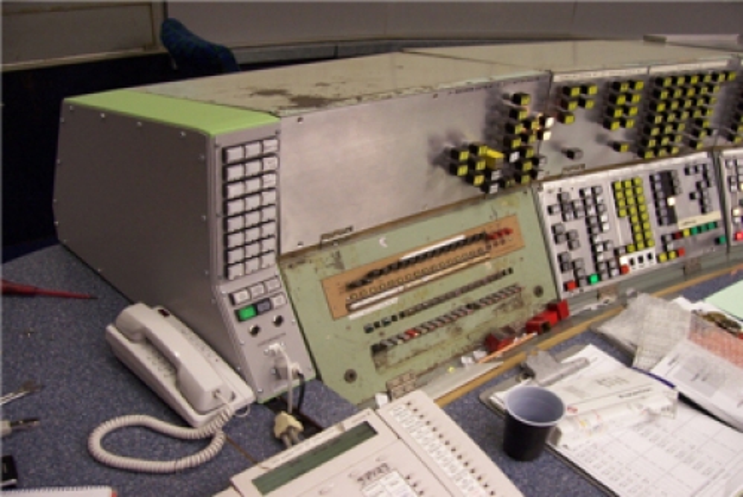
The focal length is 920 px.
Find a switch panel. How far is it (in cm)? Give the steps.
Pixel: (420, 292)
Edges: (307, 337), (542, 244)
Apparent size = sqrt((542 - 307)**2 + (337 - 244)**2) = 253 px
Real size ~ 35.3 cm
Depth = focal length * real size / apparent size = 920 * 35.3 / 253 = 128.4 cm
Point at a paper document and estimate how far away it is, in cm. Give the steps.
Pixel: (611, 403)
Edges: (557, 424), (675, 390)
Apparent size = sqrt((675 - 557)**2 + (424 - 390)**2) = 123 px
Real size ~ 15.7 cm
Depth = focal length * real size / apparent size = 920 * 15.7 / 123 = 117.4 cm
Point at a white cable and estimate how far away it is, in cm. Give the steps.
Pixel: (167, 430)
Edges: (88, 448), (224, 436)
Apparent size = sqrt((224 - 88)**2 + (448 - 436)**2) = 137 px
Real size ~ 15.5 cm
Depth = focal length * real size / apparent size = 920 * 15.5 / 137 = 104.1 cm
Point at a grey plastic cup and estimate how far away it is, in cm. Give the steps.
Pixel: (530, 421)
Edges: (517, 460), (542, 387)
Apparent size = sqrt((542 - 517)**2 + (460 - 387)**2) = 77 px
Real size ~ 9.2 cm
Depth = focal length * real size / apparent size = 920 * 9.2 / 77 = 109.9 cm
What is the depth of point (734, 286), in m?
1.502
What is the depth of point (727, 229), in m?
1.641
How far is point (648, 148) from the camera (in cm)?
152.3
